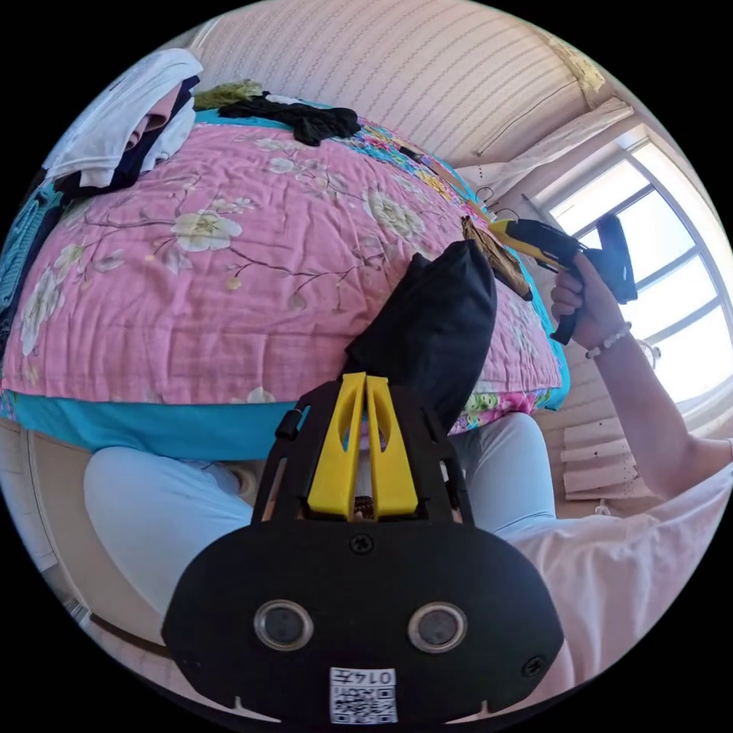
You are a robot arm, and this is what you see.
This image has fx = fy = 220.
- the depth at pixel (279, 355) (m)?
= 0.221
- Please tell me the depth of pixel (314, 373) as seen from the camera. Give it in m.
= 0.236
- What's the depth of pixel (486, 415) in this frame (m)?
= 0.462
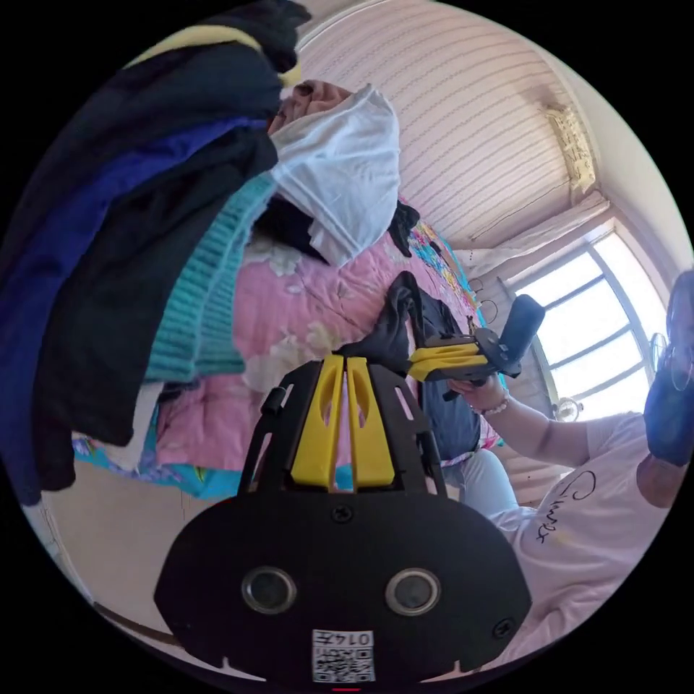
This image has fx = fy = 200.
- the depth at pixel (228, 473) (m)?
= 0.195
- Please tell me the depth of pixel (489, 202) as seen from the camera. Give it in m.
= 1.533
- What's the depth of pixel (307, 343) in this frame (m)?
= 0.296
